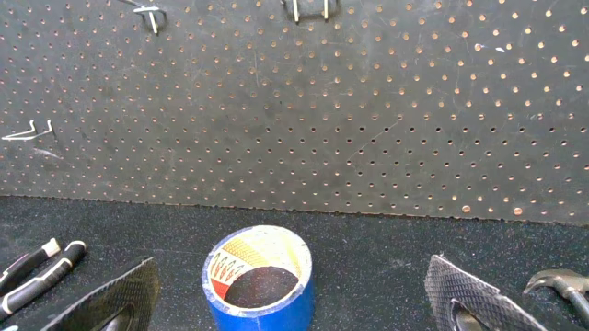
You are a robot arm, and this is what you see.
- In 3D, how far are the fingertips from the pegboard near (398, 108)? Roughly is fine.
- approx. 25 cm
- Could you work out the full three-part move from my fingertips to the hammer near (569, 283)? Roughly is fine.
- right 22 cm, down 12 cm, forward 10 cm
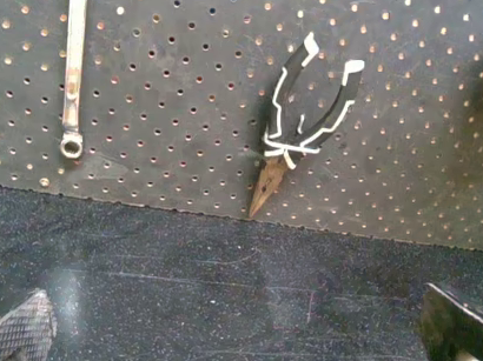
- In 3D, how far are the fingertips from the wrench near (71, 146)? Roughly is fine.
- approx. 28 cm
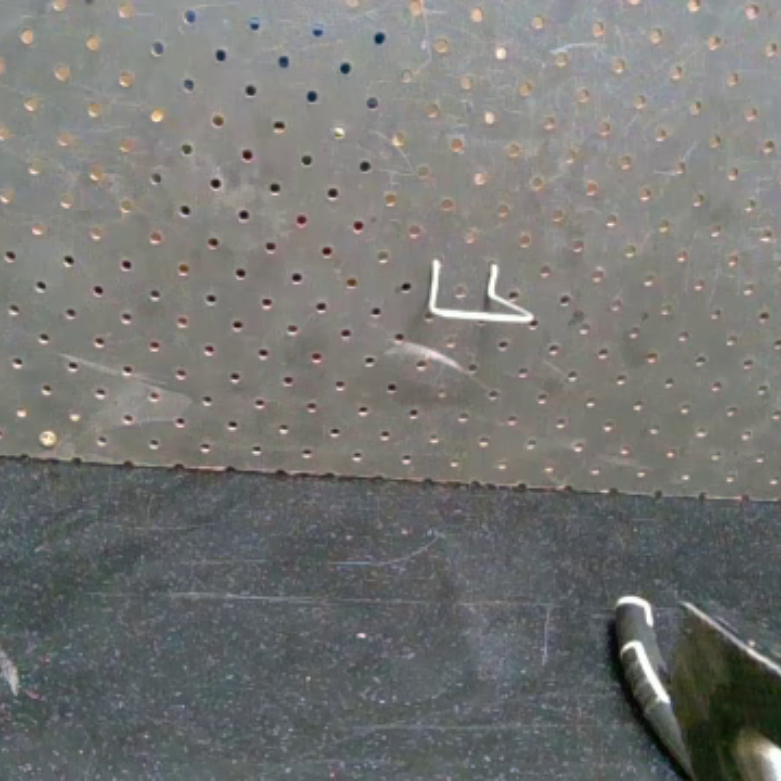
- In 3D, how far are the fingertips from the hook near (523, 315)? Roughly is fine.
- approx. 27 cm
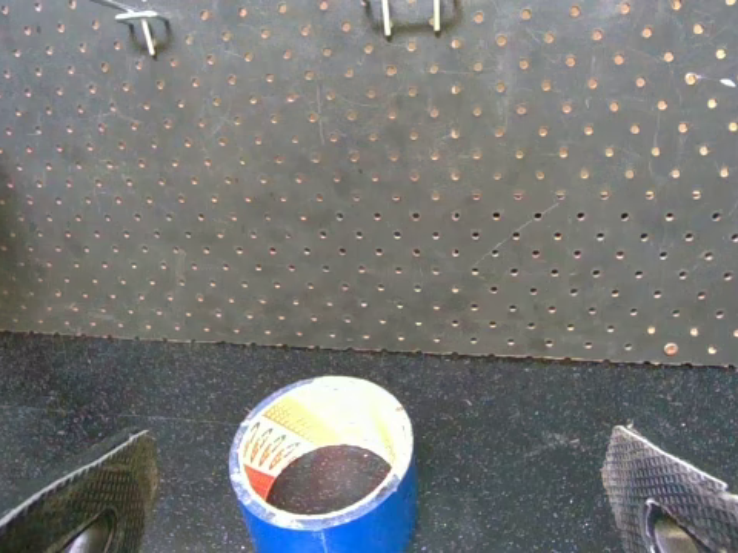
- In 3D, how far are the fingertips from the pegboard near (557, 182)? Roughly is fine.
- approx. 25 cm
